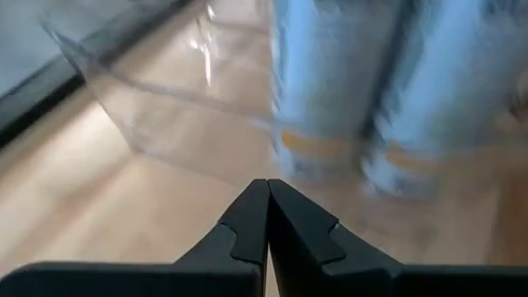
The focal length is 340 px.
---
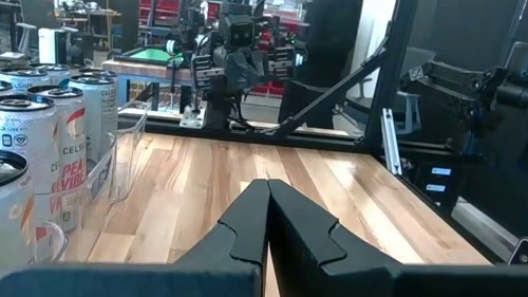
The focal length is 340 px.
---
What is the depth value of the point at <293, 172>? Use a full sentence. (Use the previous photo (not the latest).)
The depth of the point at <293, 172> is 224 mm.
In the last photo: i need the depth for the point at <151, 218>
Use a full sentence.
The z-distance from the camera to the point at <151, 218> is 436 mm.
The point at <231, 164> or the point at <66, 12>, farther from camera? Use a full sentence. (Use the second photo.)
Of the point at <231, 164> and the point at <66, 12>, the camera is farther from the point at <66, 12>.
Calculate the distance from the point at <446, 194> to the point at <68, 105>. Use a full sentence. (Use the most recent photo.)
The straight-line distance between the point at <446, 194> and the point at <68, 105> is 814 mm.
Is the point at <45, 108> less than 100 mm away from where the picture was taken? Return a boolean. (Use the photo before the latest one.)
false
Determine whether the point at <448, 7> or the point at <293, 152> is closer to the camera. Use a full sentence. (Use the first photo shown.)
Of the point at <448, 7> and the point at <293, 152>, the shallower in depth is the point at <448, 7>.
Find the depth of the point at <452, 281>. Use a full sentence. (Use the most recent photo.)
The estimated depth of the point at <452, 281> from the camera is 37 mm.
